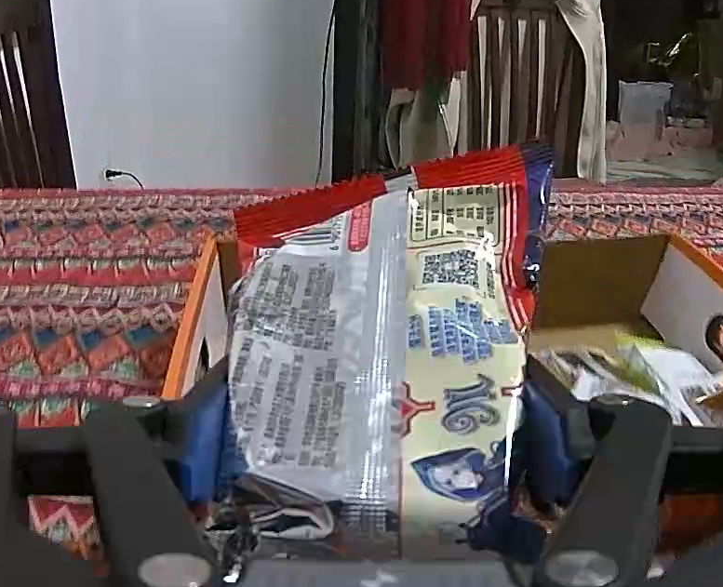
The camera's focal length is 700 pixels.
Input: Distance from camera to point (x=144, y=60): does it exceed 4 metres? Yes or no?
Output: no
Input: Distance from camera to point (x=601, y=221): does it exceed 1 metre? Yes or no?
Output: no
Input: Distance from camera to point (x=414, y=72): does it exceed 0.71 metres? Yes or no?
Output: yes
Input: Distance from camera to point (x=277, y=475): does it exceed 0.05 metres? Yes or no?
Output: yes
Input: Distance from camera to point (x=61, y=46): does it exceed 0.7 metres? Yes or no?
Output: yes
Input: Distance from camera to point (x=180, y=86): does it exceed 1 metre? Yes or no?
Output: yes
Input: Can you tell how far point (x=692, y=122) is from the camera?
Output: I'd estimate 3.62 metres.
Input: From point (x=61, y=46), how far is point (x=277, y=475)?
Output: Roughly 1.40 metres in a straight line.
